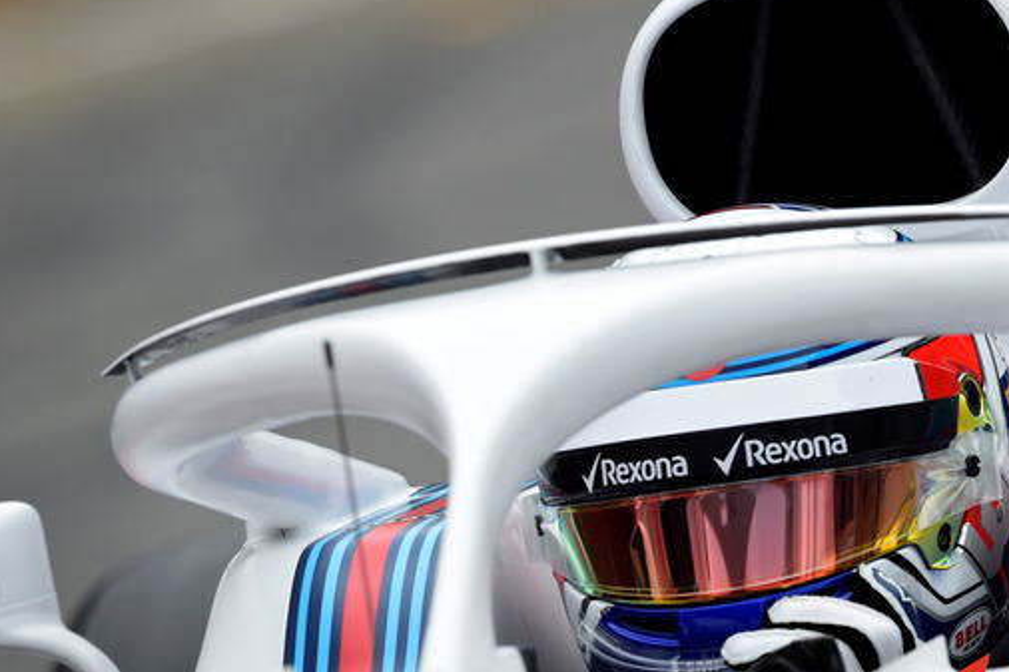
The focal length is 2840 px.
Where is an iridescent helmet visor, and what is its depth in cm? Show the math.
Position in the image: (770, 525)
Edge pixels: (555, 569), (998, 473)
Size in pixels = √((998 − 555)² + (569 − 473)²) = 453 px
Physical size ≈ 27.3 cm
Depth = focal length × physical size ÷ size in pixels = 2840 × 27.3 ÷ 453 = 171.2 cm
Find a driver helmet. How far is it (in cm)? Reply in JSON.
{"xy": [790, 503], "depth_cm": 170.0}
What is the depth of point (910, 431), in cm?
174.0
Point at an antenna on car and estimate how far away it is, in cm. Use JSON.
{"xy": [365, 573], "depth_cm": 131.9}
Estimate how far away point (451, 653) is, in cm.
130.9
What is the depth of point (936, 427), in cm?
175.7
